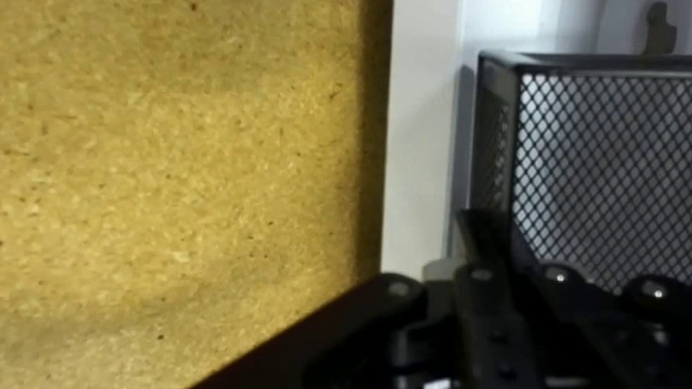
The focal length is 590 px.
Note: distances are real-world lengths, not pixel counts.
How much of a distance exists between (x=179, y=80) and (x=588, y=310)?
0.454ft

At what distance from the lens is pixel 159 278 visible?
7.82 inches

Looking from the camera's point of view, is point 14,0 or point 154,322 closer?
point 14,0

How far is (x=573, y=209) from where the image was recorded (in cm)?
20.9

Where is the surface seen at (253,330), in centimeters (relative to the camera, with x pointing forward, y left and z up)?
(22.9, 3.5, -5.2)

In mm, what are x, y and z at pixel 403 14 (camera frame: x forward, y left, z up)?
(200, -20, 62)

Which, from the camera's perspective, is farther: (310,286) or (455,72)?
(310,286)

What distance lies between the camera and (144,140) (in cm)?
18.4

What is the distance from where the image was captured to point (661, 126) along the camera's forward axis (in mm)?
199

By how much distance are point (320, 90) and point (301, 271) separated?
0.237 ft

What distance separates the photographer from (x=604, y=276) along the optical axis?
216 mm

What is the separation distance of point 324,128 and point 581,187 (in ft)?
0.32

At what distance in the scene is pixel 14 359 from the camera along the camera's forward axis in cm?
17.6

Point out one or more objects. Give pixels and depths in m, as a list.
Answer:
- black basket (643, 166): 0.204 m

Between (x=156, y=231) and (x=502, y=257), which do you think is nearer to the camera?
(x=502, y=257)

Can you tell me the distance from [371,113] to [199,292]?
0.319ft

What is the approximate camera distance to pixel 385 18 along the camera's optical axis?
9.24 inches

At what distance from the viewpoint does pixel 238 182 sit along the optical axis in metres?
0.21
